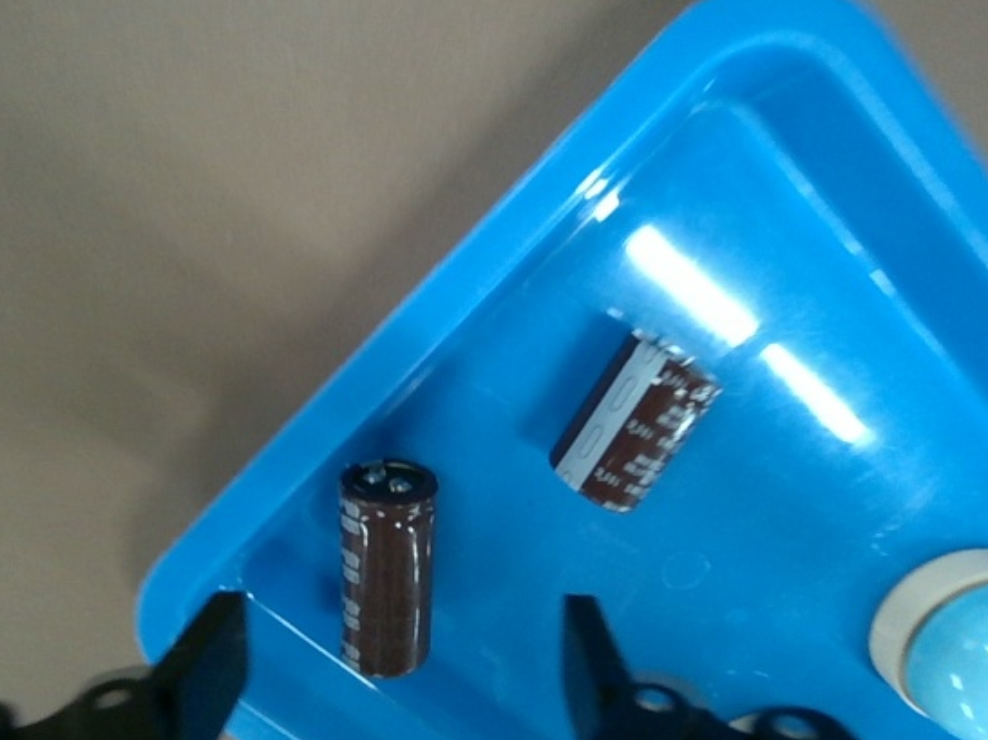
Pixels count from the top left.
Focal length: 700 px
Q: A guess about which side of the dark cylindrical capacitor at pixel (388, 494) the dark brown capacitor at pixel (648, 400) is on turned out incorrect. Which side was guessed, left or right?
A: Left
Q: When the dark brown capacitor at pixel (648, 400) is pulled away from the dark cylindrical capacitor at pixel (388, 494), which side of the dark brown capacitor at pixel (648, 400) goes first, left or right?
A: Right
